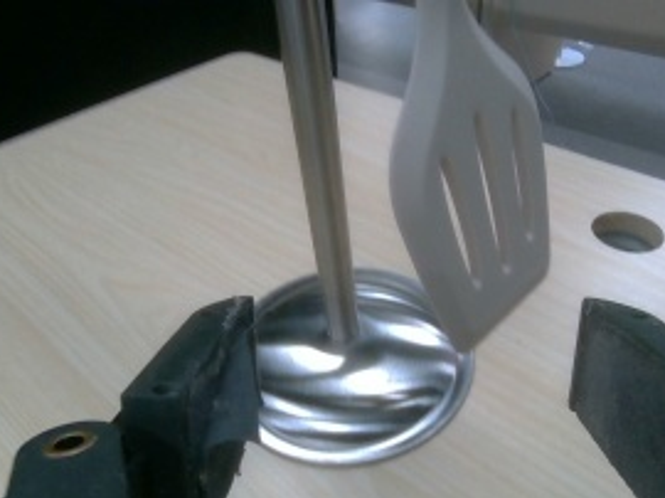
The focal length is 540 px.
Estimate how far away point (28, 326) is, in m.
0.349
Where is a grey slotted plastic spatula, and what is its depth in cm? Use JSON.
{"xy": [466, 166], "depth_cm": 17.6}
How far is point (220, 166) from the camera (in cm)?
48.3
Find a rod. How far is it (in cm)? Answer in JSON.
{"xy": [311, 92], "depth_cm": 20.7}
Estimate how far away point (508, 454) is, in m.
0.270
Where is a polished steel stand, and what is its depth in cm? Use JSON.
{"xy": [365, 373], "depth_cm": 30.1}
